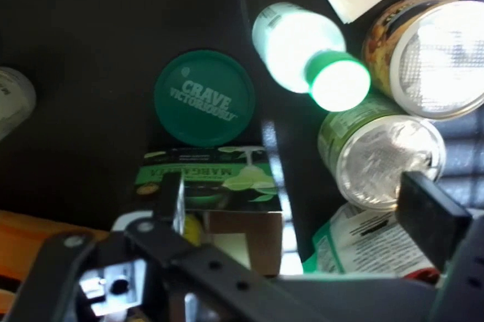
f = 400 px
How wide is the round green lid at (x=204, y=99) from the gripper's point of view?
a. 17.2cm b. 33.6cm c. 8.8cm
c.
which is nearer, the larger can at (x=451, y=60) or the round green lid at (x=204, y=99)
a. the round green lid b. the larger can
b.
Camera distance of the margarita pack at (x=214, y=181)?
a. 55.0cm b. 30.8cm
b.
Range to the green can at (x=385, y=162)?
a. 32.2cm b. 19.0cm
a.
